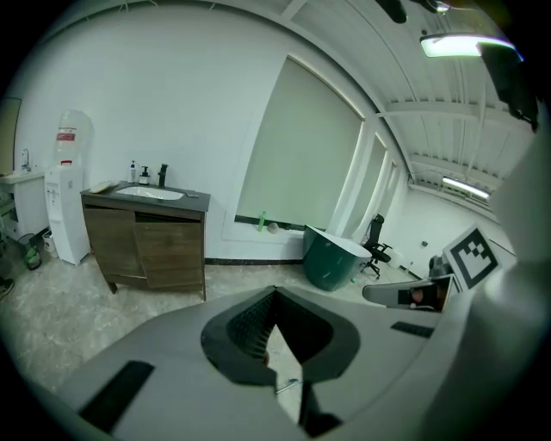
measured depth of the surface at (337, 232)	2000 mm
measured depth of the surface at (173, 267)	664 mm
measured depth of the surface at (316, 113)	1256 mm
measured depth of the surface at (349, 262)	1154 mm
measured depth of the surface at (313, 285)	1471 mm
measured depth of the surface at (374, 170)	2038 mm
